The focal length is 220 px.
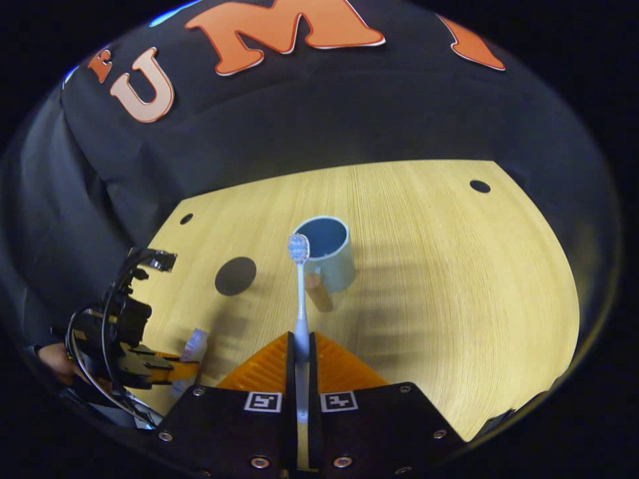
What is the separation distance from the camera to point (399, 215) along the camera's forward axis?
42.7cm

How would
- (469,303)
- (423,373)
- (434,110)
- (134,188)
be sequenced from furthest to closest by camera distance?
(134,188) > (434,110) > (469,303) > (423,373)

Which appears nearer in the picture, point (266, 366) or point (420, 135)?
point (266, 366)

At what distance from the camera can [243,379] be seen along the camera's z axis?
3.08 inches

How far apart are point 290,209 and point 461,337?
479 mm

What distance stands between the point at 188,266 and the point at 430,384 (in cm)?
60.4

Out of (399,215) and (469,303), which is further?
(399,215)

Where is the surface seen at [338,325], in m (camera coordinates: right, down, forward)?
(0.032, 0.152, 0.308)

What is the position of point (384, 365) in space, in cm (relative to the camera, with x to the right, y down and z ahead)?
(9.7, 19.9, 24.1)

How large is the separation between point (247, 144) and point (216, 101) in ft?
0.60

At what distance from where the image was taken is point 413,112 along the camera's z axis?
1.295 ft

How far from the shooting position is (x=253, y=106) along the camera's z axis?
0.43 metres

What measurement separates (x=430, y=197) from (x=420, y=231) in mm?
117

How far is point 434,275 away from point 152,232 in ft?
3.52

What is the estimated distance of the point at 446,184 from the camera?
0.45 meters

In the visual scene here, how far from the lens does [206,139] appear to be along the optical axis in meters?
0.53

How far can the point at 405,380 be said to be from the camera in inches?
8.50

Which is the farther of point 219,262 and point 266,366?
point 219,262

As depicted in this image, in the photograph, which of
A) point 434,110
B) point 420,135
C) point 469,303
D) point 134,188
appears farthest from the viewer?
point 134,188

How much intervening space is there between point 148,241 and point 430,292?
110.7 centimetres

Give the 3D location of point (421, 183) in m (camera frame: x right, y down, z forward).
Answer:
(0.258, -0.159, 0.473)

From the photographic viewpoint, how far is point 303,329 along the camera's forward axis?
14.1 centimetres

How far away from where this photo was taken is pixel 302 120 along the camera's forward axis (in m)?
0.47
